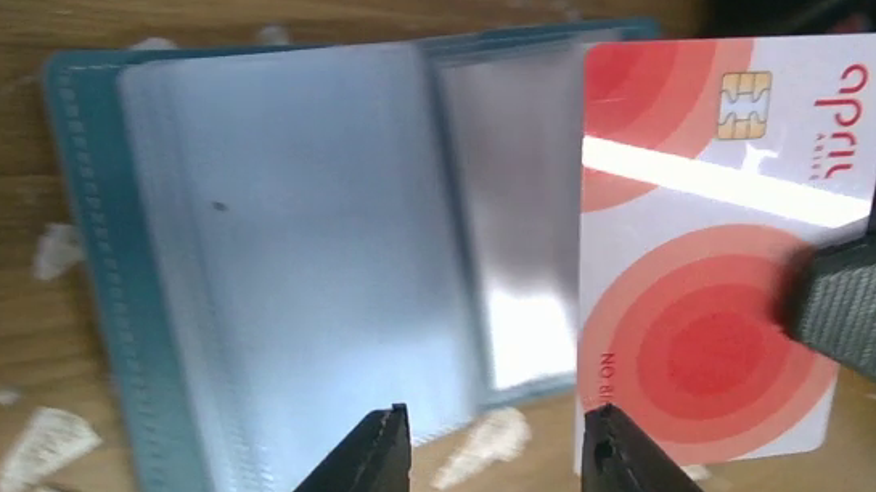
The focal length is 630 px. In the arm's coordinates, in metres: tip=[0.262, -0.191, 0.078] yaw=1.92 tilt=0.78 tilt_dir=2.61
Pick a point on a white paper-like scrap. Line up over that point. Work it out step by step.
White paper-like scrap: at (55, 436)
Spot straight below the gripper: (335, 379)
Gap right in the picture: about -0.052 m
Gap up in the picture: about -0.006 m
Picture right, in the arm's axes = (cos(yaw), sin(yaw)) = (cos(1.92), sin(1.92)) = (-0.342, 0.940)
Picture up, in the arm's axes = (-sin(yaw), cos(yaw)) = (-0.940, -0.342)
Move = gap right * picture right + gap up * picture up = -0.052 * (-0.342, 0.940) + (-0.006) * (-0.940, -0.342) = (0.023, -0.047) m
Target = tip + move = (0.262, -0.191) + (0.023, -0.047) = (0.285, -0.238) m
Length of the move = sqrt(0.023^2 + (-0.047)^2) = 0.052 m
Lined up to begin with (within 0.02 m)? 0.052 >= 0.02, so no
